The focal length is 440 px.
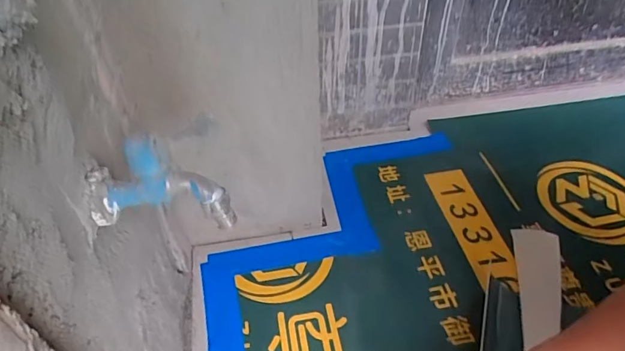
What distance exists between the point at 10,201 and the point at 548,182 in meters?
0.724

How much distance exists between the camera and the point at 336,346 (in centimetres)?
53.2

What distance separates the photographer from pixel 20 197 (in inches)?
9.15

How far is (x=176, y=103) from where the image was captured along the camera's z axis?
18.47 inches

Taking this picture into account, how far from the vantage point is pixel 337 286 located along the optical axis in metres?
0.587

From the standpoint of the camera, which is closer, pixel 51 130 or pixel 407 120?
pixel 51 130

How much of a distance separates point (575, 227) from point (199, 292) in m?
0.552

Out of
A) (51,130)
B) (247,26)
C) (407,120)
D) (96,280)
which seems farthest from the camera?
(407,120)

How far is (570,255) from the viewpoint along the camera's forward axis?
62.3 cm

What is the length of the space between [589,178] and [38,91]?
2.512 feet

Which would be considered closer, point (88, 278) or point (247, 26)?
point (88, 278)

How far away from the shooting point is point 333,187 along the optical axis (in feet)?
2.360

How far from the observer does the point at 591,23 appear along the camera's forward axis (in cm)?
84.2

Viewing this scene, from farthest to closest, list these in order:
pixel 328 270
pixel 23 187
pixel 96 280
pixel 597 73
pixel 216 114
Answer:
1. pixel 597 73
2. pixel 328 270
3. pixel 216 114
4. pixel 96 280
5. pixel 23 187

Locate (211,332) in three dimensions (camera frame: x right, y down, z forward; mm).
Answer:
(-126, 196, 553)

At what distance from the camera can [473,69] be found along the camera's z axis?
85.3 cm

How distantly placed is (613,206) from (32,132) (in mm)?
753

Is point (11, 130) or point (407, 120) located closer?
point (11, 130)

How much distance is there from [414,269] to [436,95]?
0.406 meters

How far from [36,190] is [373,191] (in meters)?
0.535

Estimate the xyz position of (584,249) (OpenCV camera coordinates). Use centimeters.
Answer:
(38.6, 10.5, 62.7)

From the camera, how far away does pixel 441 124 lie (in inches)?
32.14

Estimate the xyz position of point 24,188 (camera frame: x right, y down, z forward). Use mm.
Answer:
(-155, 7, 239)
